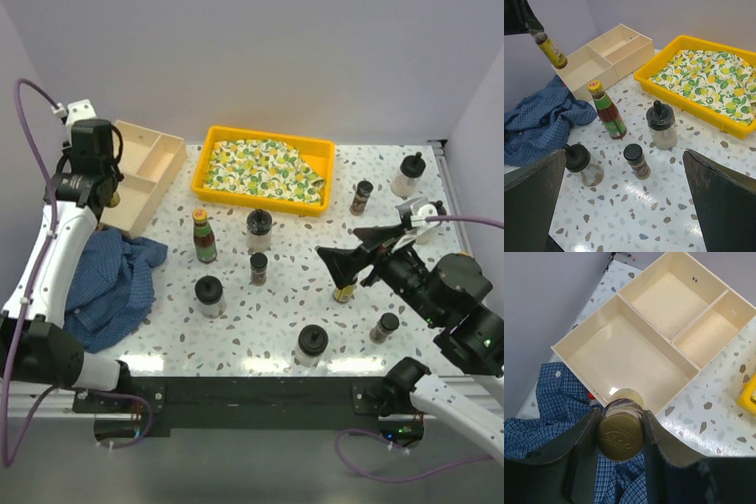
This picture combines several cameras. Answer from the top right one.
(1) What's the forward offset of the red sauce bottle at x=608, y=110 from the fingertips along the tool axis, in inches? Roughly is fine. Just the number.
Solution: 11
(2) Does the red sauce bottle at x=608, y=110 appear on the right-hand side relative to the gripper? Yes or no?
Solution: no
